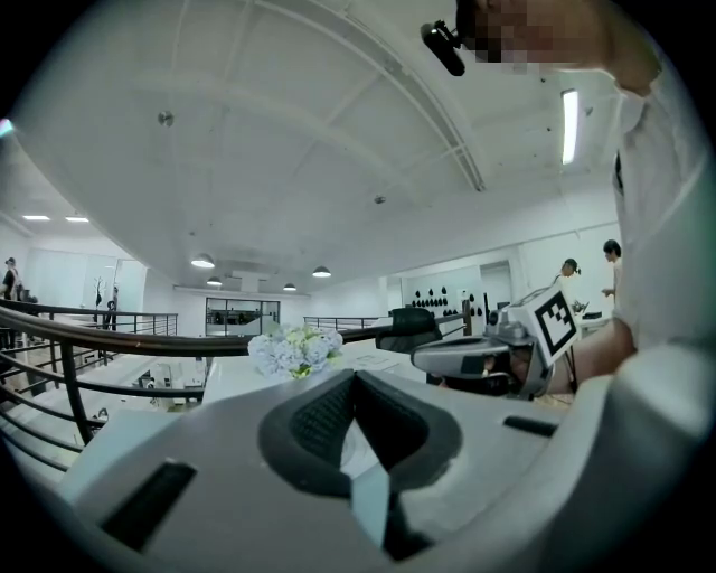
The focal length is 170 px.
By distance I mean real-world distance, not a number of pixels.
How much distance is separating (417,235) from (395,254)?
2.576 ft

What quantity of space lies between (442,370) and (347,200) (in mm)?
4047

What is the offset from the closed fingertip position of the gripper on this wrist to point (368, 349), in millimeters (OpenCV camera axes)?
(23, 133, 365)

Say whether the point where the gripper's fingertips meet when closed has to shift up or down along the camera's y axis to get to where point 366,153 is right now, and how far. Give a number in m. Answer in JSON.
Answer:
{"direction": "up", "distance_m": 2.212}

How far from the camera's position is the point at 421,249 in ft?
12.869

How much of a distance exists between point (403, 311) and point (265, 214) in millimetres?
4186

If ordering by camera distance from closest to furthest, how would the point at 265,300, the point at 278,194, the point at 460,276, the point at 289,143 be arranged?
1. the point at 289,143
2. the point at 278,194
3. the point at 460,276
4. the point at 265,300

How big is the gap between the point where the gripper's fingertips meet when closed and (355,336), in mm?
939

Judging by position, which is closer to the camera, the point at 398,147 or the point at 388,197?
the point at 398,147

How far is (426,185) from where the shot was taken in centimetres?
310.3

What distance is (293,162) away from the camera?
244.7 centimetres

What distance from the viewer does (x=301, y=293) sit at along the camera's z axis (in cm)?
675.7

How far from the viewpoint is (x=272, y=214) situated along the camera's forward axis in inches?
148.21

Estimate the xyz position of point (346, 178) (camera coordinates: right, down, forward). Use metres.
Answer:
(-0.225, -2.090, 2.951)

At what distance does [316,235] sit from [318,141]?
9.958 feet

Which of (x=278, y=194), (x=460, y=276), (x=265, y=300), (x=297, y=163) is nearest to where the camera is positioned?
(x=297, y=163)

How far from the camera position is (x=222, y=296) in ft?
18.301

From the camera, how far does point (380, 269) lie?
4.765m

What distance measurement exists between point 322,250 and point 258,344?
230.98 inches

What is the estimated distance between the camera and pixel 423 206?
147.24 inches

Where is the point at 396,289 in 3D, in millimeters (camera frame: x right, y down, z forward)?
(1316, 114, 5643)

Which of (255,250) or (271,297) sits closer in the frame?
(255,250)

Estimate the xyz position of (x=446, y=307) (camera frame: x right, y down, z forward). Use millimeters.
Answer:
(2930, 701, 5159)

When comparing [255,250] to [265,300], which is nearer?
[255,250]

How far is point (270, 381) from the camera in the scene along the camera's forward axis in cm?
23.1

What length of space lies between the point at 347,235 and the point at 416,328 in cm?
457.3

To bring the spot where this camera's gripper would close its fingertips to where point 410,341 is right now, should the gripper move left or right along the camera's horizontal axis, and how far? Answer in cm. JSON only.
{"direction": "right", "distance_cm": 30.1}
